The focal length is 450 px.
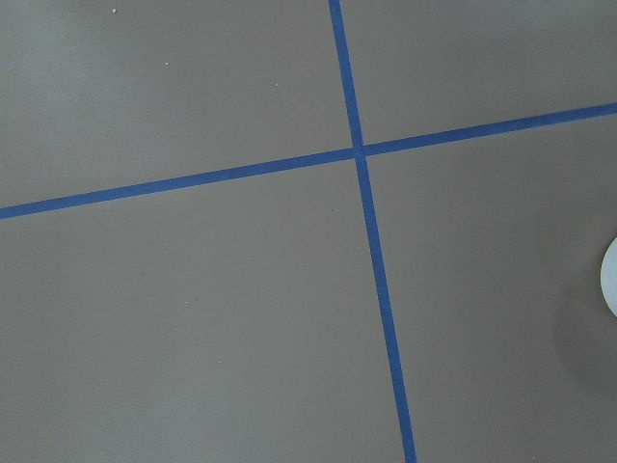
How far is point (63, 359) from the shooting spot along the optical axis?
411 mm

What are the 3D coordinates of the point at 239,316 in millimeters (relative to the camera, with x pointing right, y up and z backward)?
(-62, -74, -404)

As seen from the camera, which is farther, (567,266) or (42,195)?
(42,195)

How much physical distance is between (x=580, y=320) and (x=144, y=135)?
423 mm

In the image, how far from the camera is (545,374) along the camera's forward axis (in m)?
0.390

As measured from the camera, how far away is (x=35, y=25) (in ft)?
1.372

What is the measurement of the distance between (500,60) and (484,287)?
202mm

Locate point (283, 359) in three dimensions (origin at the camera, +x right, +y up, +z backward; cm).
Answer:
(-2.2, -11.2, -40.1)

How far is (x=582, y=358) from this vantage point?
1.276 feet

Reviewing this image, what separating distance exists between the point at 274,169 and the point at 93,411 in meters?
0.276

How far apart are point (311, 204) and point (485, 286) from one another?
0.555ft

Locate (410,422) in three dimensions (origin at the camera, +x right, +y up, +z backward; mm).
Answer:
(89, -166, -395)

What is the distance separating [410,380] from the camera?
396mm

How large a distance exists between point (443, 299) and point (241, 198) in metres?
0.202

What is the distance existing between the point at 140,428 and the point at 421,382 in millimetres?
257

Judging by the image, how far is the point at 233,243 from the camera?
0.406 metres

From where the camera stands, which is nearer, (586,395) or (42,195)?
(586,395)

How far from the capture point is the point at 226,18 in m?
0.410

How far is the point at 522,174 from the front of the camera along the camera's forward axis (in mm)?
393

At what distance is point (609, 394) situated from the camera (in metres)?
0.387
